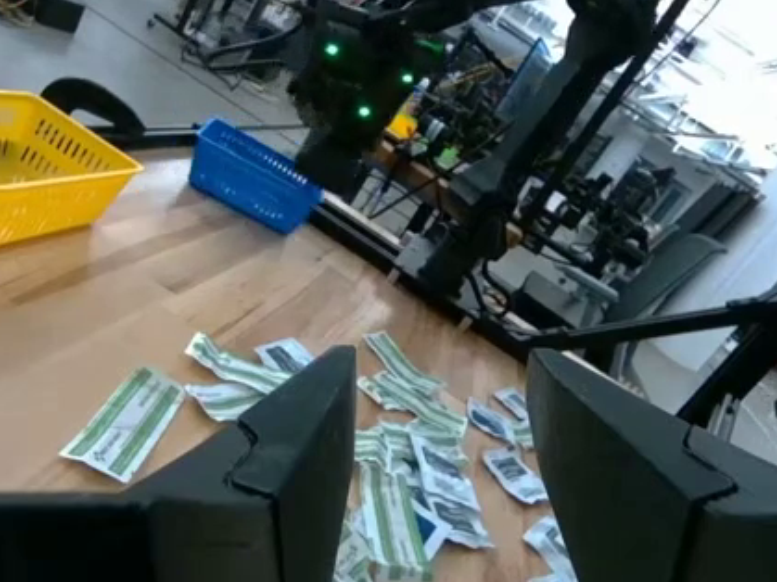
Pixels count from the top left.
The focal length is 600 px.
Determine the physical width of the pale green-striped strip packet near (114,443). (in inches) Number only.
1.3
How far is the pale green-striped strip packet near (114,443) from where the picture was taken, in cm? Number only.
30.2
